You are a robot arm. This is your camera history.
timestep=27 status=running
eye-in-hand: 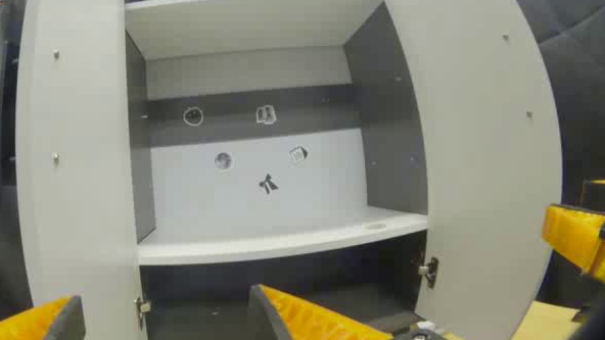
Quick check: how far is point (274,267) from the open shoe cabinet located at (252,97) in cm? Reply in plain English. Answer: Just about 43 cm.
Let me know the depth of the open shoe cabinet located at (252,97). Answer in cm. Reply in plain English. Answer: 69 cm or so.
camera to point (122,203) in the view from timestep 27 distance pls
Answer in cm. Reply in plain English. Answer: I'd estimate 35 cm.
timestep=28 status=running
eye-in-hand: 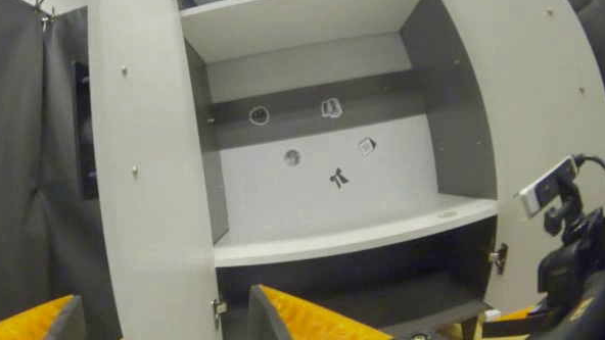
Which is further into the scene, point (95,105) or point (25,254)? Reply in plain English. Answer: My answer is point (25,254).
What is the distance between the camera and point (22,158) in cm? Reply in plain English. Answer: It's roughly 70 cm from the lens.
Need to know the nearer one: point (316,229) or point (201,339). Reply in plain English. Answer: Point (201,339) is closest.
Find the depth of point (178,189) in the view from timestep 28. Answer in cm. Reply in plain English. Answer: I'd estimate 34 cm.
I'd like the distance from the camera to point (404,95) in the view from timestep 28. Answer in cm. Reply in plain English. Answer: It's about 72 cm away.
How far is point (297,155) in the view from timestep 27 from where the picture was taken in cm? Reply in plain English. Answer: It's 72 cm away.
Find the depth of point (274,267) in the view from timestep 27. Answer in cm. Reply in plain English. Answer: Depth: 71 cm.
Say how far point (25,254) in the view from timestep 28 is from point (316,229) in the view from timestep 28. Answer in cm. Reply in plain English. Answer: It's about 79 cm.
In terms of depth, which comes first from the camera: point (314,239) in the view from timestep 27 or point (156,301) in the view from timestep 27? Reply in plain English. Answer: point (314,239) in the view from timestep 27
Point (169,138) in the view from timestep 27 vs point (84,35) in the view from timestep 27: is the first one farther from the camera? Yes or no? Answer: yes
